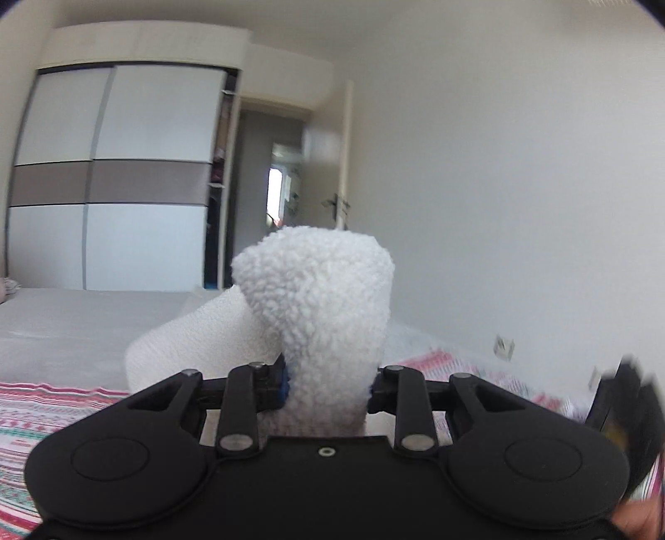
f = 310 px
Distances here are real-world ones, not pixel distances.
Point <409, 281> and point <172, 164>: distance? Roughly is fine.
=> Approx. 1.6 meters.
depth of point <367, 226> relative to point <409, 281>, how much more
Roughly is fine.
=> Approx. 0.3 meters.
What's the depth to point <159, 202>? Roughly is fine.
=> Approx. 1.7 meters.
Please determine whether point <484, 315> is closer to the camera than point <338, 212>.
=> Yes.
